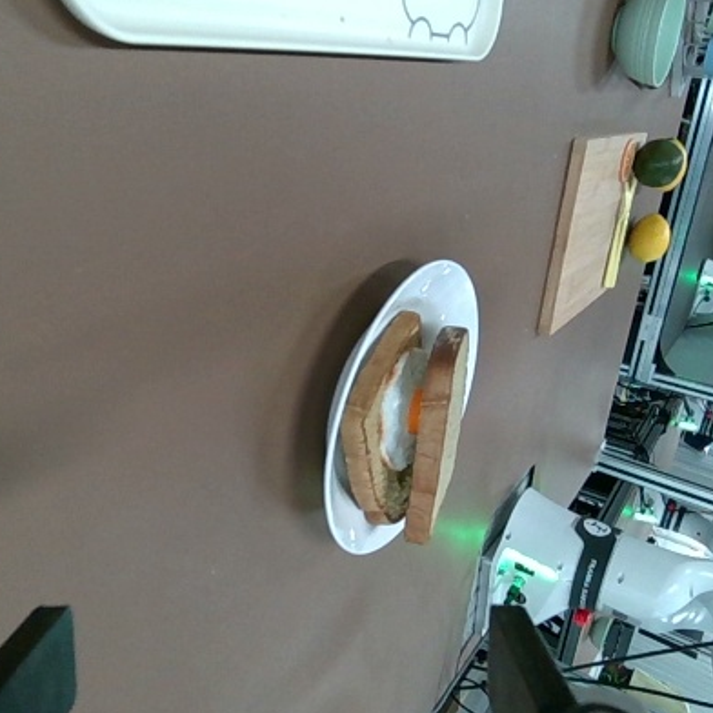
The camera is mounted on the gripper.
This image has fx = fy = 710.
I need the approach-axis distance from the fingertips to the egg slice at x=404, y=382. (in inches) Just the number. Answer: 13.0
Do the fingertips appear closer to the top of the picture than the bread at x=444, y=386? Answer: No.
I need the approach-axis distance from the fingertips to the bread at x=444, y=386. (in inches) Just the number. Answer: 11.8
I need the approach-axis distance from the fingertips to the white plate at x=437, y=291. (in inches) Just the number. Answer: 14.3
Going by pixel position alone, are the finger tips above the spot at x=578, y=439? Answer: No.
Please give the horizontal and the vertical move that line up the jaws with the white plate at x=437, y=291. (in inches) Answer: right by 3.5; up by 3.0
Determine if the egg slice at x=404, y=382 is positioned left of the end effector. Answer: No.
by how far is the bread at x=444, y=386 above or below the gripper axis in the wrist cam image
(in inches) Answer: up by 0.6
